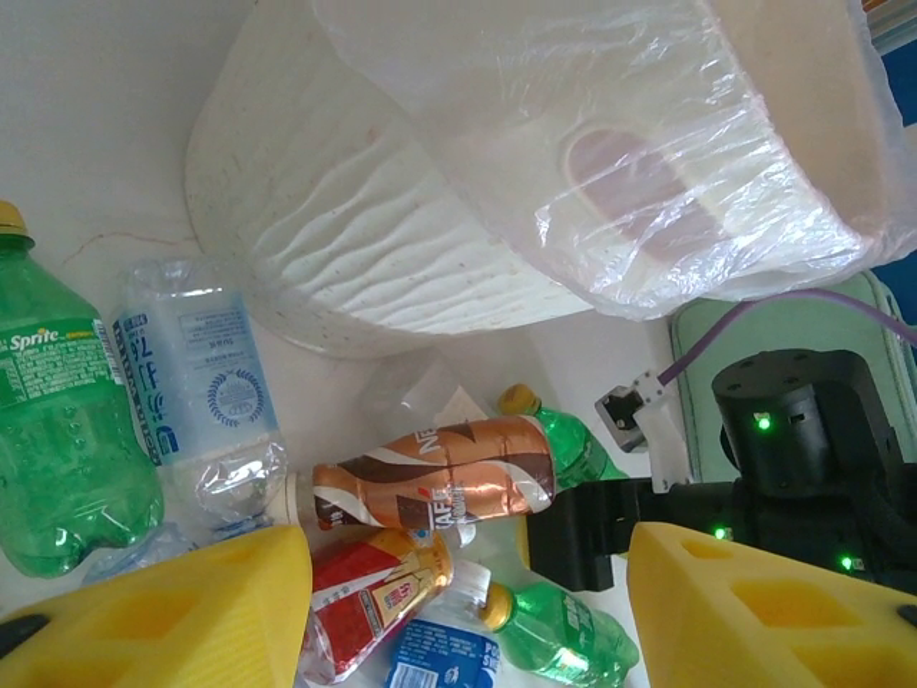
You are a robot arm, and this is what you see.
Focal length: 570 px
What's the depth of the brown-labelled bottle @ column 437, row 488 in this frame in cm? A rough figure will do.
31cm
What's the depth of the green bottle @ column 65, row 445 in this frame in cm? A rough figure will do.
23cm
I'm wondering how far the brown-labelled bottle @ column 437, row 488 is from the green bottle @ column 65, row 445. (in cm) A rough figure will do.
17cm
How wide is the brown-labelled bottle @ column 437, row 488 where the fingers would close on it in cm? A rough figure will do.
6cm
Work out how long the brown-labelled bottle @ column 437, row 488 is. (in cm) A rough figure will do.
13cm
